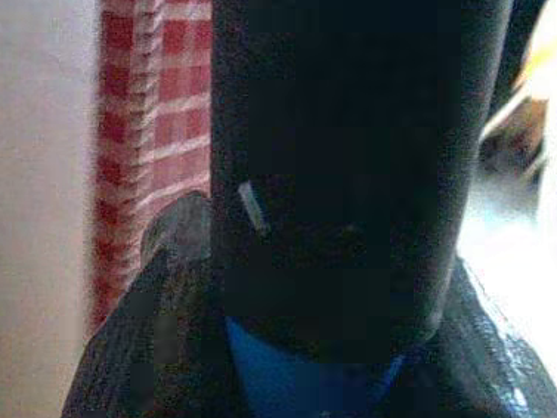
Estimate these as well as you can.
Query: In this picture, how far from the camera is the spot at pixel (73, 15)?
Result: Roughly 0.597 m from the viewpoint.
Query: Tell me how far into the scene the spot at pixel (200, 55) sits, measured from the camera.
Result: Its depth is about 0.630 m.
Query: How much further from the camera does the spot at pixel (76, 263) appear to be than the spot at pixel (55, 31)?
Result: That's about 0.097 m.
Query: If I'm looking through this camera, how far away is the spot at pixel (87, 266)?
Result: 0.706 m, roughly.
Query: Checking: how far is the spot at pixel (102, 121) from the spot at pixel (76, 263)?
Result: Straight line: 0.199 m.
Query: the depth at the spot at pixel (102, 121)?
Result: 0.615 m, roughly.
Query: How far off is the spot at pixel (58, 27) from whoever took this picture?
Result: I'd say 0.617 m.
Query: need distance the spot at pixel (73, 15) to the spot at pixel (200, 55)
Result: My estimate is 0.136 m.
